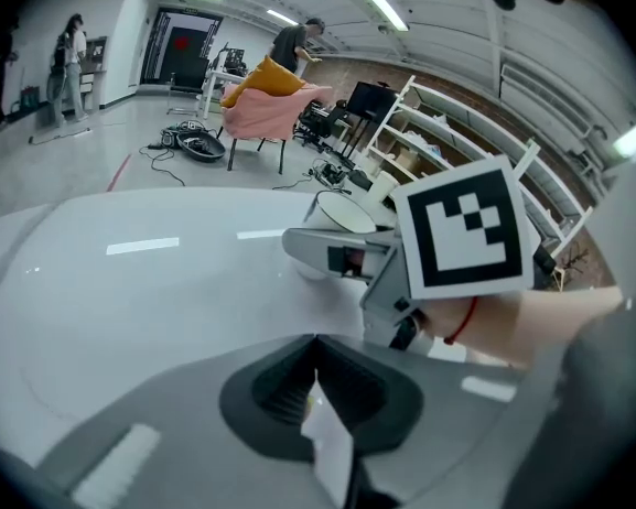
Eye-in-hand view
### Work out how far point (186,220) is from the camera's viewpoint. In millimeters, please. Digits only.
178

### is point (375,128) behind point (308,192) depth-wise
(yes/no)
Yes.

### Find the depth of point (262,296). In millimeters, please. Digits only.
170

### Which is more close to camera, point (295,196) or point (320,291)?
point (320,291)

